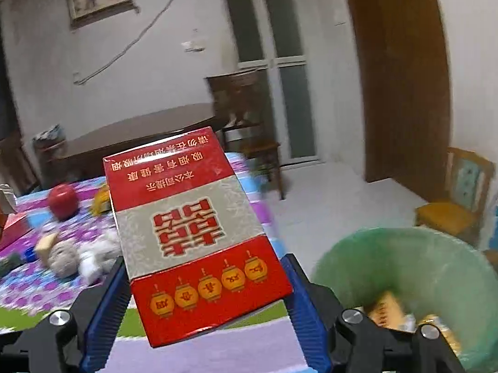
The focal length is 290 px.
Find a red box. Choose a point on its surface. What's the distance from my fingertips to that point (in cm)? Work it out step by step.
Where the fingertips would meet: at (210, 272), depth: about 12.9 cm
Red box: at (203, 266), depth: about 11.1 cm
Forward = object depth - fingertip depth = 11.1 - 12.9 = -1.8 cm
Right of the fingertips: about -0.3 cm
Down from the fingertips: about -0.8 cm
Distance = sqrt(forward^2 + right^2 + down^2) = sqrt((-1.8)^2 + (-0.3)^2 + (-0.8)^2) = 2.0 cm
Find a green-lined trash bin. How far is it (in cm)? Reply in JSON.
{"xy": [432, 272], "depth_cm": 27.7}
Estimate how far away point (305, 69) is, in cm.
221.1
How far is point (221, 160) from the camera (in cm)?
13.9
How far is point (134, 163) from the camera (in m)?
0.137
